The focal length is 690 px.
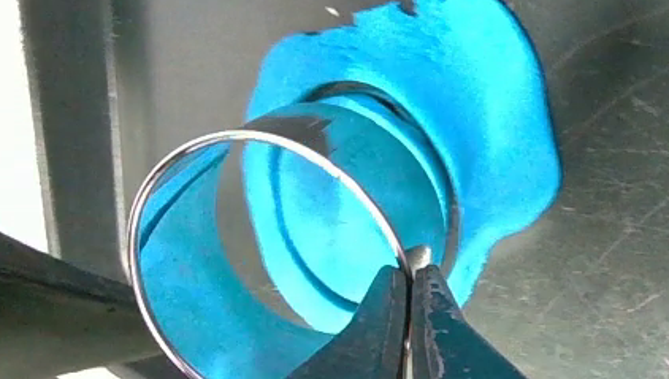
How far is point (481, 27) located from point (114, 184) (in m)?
0.17

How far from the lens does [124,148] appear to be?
27.2cm

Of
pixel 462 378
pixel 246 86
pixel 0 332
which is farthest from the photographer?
pixel 246 86

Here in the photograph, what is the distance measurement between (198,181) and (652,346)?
118 mm

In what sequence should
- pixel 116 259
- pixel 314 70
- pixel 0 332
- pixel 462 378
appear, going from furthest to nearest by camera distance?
pixel 116 259
pixel 314 70
pixel 0 332
pixel 462 378

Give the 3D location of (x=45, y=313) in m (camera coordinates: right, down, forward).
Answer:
(-0.065, 0.028, 0.163)

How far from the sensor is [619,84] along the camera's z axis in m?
0.15

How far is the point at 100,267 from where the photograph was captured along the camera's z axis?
289 mm

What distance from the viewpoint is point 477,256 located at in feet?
0.60

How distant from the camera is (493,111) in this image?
0.17m

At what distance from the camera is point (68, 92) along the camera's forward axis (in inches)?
10.14

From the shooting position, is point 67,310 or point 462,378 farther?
point 67,310

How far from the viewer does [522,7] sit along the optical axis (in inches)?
6.25

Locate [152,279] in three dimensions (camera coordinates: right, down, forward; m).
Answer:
(-0.042, 0.021, 0.168)

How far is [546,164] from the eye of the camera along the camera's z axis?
165mm

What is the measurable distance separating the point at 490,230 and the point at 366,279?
0.148ft

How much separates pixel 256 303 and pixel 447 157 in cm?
6.7

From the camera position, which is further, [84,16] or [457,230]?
[84,16]

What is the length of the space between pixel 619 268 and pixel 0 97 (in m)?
0.27

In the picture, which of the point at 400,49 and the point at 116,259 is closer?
the point at 400,49

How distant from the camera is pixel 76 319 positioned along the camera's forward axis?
16.9cm

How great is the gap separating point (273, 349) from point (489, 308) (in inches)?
2.36

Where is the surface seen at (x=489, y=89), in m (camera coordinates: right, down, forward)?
(0.039, -0.025, 0.168)
